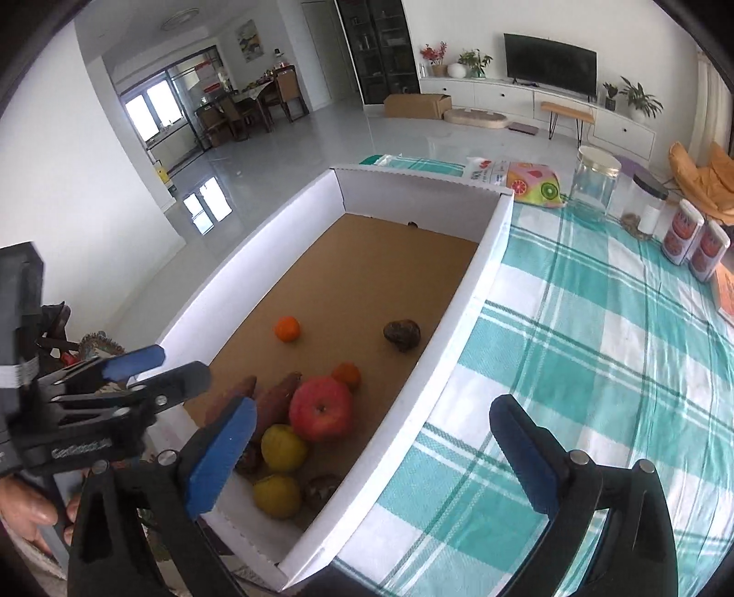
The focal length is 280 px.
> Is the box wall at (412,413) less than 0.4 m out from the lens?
Yep
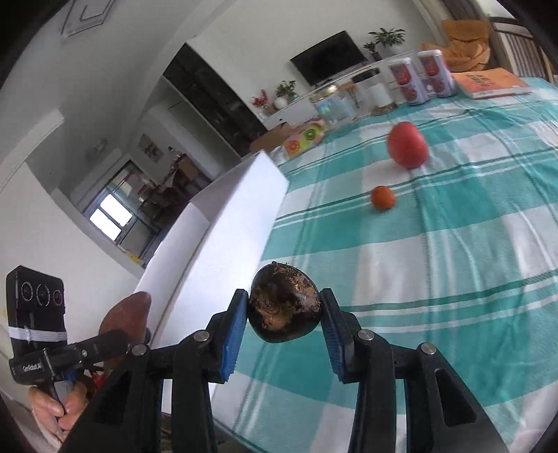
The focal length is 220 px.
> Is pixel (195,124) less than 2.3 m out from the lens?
Nope
